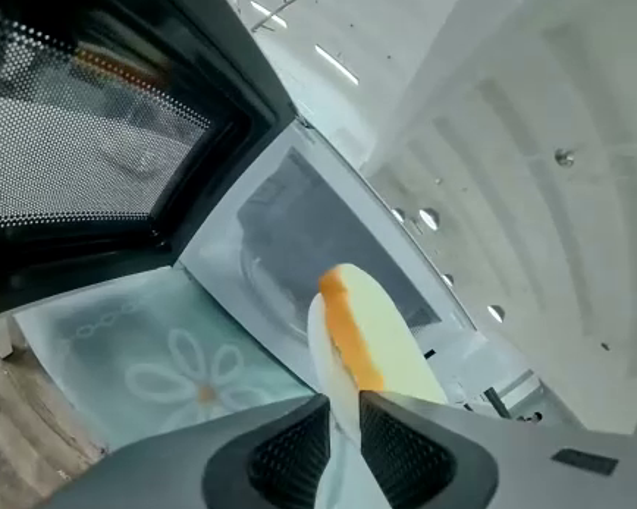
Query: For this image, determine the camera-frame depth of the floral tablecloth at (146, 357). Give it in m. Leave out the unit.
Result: 0.171
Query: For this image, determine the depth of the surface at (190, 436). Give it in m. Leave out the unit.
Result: 0.057
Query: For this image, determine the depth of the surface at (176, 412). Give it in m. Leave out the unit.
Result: 0.152
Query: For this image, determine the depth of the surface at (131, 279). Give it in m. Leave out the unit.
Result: 0.219
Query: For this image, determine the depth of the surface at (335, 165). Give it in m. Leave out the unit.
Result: 0.238
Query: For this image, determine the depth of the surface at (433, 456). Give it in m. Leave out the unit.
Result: 0.048
